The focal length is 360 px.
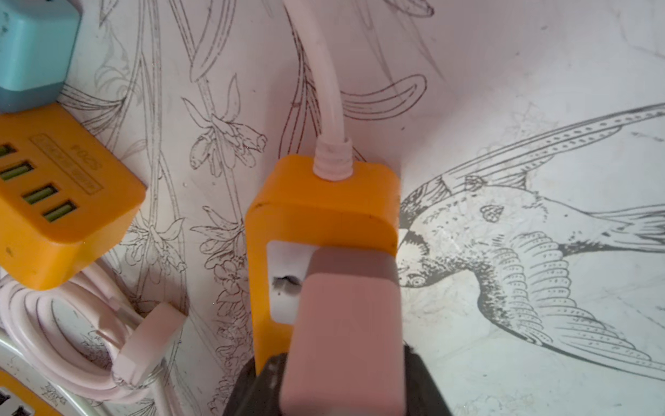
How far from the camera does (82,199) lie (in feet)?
0.506

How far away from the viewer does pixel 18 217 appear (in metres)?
0.137

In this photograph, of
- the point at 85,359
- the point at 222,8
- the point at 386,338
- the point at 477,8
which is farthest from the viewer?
the point at 85,359

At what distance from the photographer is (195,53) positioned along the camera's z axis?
0.140 metres

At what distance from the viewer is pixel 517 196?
129 mm

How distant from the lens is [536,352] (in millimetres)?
156

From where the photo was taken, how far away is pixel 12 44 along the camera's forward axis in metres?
0.131

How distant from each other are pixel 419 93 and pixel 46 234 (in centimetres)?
14.4

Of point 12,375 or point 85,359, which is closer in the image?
point 85,359

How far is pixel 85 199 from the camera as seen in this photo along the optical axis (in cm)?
15.5

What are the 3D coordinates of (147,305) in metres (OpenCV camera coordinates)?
(-0.106, 0.051, 0.218)

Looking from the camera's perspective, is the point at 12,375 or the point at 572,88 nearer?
the point at 572,88

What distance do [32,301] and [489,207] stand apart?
26.3 cm

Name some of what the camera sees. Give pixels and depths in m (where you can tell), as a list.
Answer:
- cord (325,87)
- pink plug (348,317): 0.087 m
- orange power strip (320,200): 0.105 m

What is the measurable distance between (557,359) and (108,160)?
0.700 ft

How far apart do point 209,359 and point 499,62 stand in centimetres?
20.8

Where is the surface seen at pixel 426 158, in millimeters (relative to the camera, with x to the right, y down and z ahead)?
(35, -18, 132)

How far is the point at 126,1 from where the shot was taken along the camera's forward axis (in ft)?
0.456
